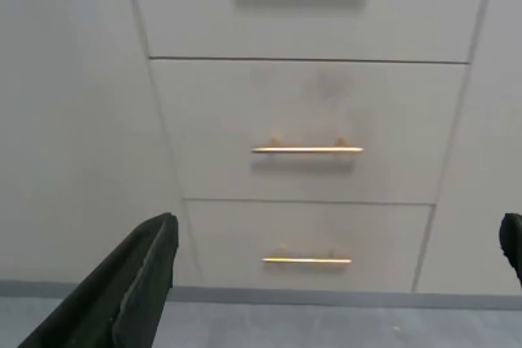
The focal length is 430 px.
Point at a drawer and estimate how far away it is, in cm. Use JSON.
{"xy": [369, 234], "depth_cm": 76.0}
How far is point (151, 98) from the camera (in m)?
0.59
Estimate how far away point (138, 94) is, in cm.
58.7
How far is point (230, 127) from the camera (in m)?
0.62
